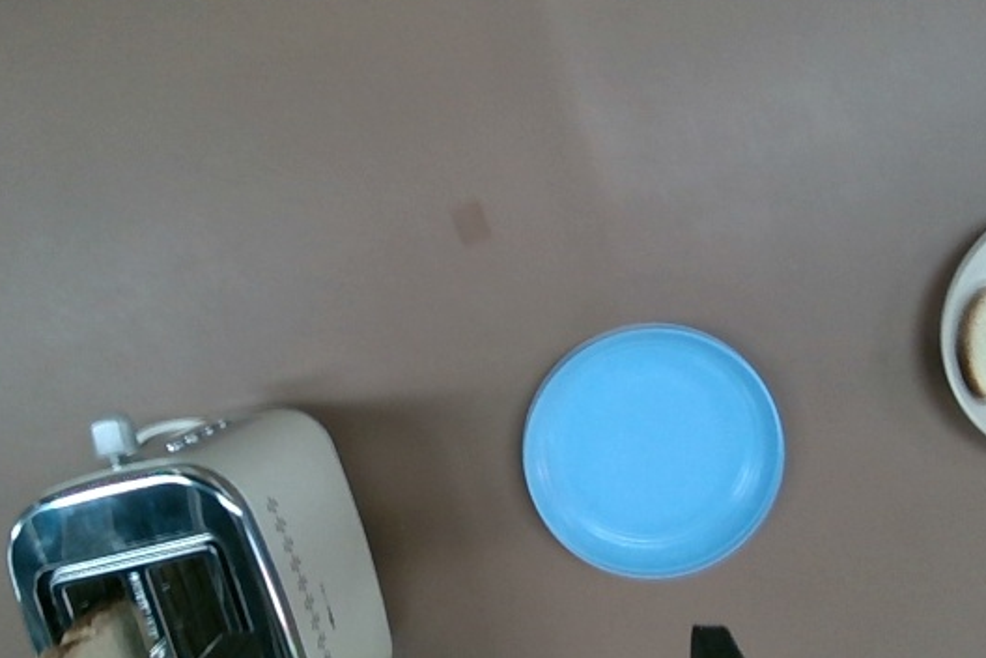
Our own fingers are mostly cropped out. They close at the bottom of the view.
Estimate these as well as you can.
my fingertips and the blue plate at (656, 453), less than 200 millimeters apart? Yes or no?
no
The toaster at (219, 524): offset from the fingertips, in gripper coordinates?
left 163 millimeters; down 46 millimeters; forward 237 millimeters
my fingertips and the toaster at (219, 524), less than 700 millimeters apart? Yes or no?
yes
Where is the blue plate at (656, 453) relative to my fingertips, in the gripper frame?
right 111 millimeters; down 40 millimeters; forward 403 millimeters
